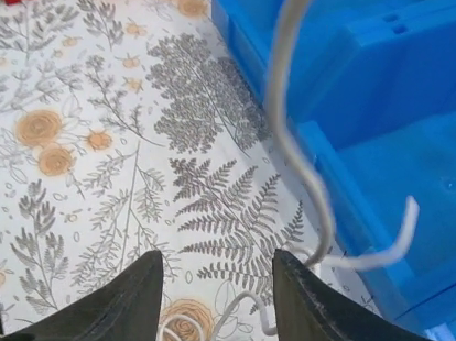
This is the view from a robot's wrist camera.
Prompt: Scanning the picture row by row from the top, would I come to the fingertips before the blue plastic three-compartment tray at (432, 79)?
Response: No

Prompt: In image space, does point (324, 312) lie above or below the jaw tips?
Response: Below

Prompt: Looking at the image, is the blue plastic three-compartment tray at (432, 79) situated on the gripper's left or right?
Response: Right

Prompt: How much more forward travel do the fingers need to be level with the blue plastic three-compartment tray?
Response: Approximately 197 mm

